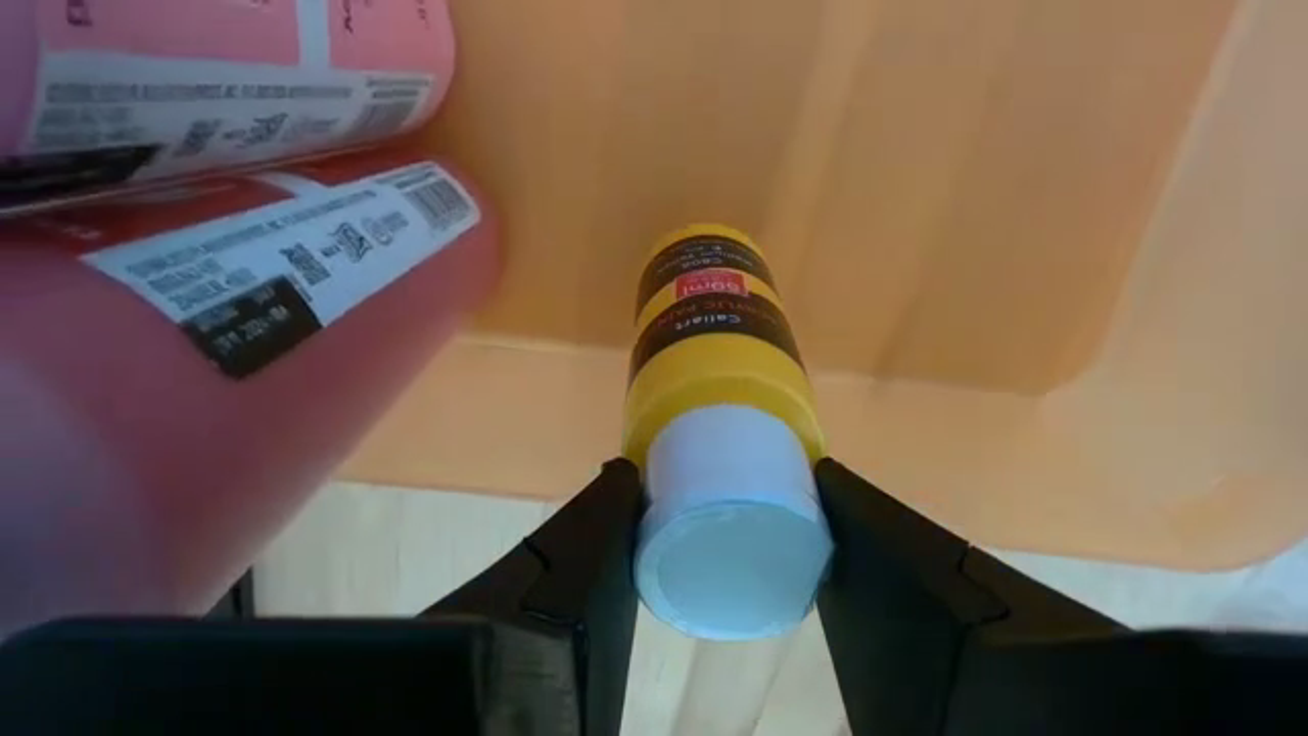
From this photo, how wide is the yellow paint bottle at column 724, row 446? ~1.2 in
